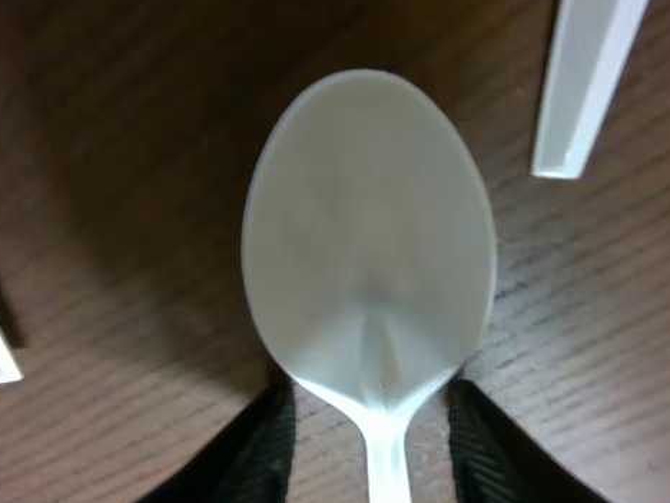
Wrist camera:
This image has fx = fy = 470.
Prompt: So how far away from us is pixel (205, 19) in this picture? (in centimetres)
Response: 6.3 centimetres

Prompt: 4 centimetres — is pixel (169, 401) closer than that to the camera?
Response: no

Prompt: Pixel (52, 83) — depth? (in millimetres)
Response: 66 millimetres

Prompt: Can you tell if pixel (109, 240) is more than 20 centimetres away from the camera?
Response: no

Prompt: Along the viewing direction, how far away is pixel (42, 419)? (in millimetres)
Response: 98 millimetres

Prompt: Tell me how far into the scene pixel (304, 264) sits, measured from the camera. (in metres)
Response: 0.078 metres

